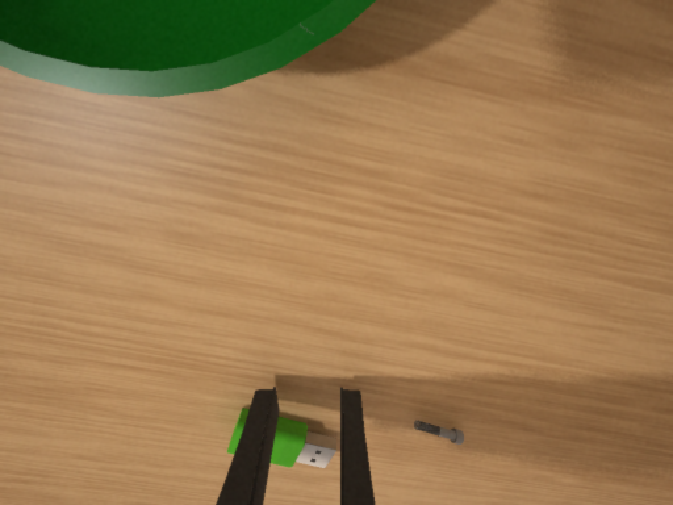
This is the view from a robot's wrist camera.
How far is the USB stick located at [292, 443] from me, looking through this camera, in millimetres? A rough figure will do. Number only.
109

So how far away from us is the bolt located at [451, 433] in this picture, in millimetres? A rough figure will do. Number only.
113

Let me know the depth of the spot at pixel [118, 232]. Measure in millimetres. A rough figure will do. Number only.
82

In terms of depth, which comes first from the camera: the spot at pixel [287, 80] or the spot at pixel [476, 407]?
spot at pixel [287, 80]

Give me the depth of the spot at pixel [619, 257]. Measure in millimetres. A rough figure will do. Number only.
83

